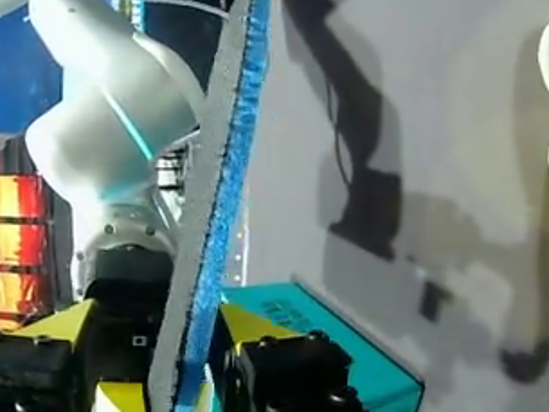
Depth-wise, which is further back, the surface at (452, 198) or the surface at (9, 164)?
the surface at (9, 164)
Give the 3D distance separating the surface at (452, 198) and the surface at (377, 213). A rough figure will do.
13 cm
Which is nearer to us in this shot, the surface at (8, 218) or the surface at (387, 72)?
the surface at (387, 72)
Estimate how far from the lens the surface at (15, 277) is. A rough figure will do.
534 cm
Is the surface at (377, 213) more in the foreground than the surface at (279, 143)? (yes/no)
yes
